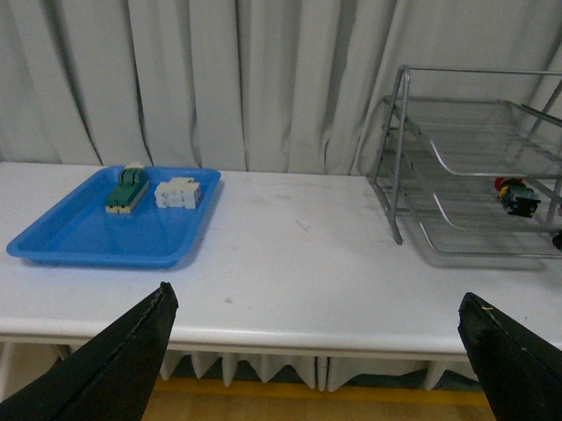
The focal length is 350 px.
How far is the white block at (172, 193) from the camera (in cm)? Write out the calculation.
Real size ≈ 8.4 cm
Edge pixels: (154, 193), (201, 193)
Apparent size = 201 - 154 = 47 px
Distance from the camera = focal length · real size / apparent size = 350 · 8.4 / 47 = 62.6 cm
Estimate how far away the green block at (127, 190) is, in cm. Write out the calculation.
Real size ≈ 4.9 cm
Edge pixels: (117, 185), (140, 198)
Apparent size = √((140 - 117)² + (198 - 185)²) = 26 px
Distance from the camera = focal length · real size / apparent size = 350 · 4.9 / 26 = 66.0 cm
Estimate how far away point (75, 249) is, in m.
0.543
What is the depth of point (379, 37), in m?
0.631
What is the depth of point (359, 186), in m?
0.763
